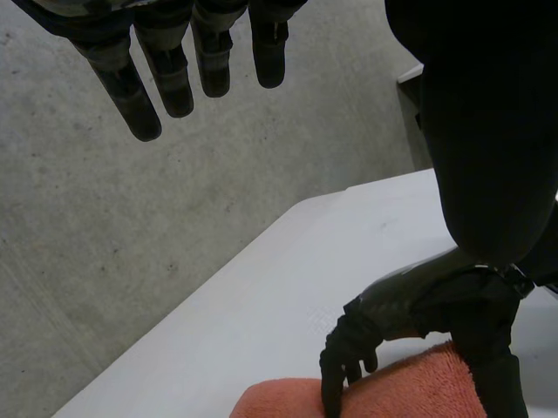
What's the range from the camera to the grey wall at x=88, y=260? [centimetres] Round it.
Somewhere near 62 centimetres.
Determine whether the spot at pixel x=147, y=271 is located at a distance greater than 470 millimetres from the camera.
Yes.
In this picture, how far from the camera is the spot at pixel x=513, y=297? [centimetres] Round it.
Somewhere near 19 centimetres.
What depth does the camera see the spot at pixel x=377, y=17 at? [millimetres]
Somewhere near 1607 millimetres.
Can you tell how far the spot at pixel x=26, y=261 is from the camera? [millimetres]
About 553 millimetres.
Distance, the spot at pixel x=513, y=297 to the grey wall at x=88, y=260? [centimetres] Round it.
Around 64 centimetres.
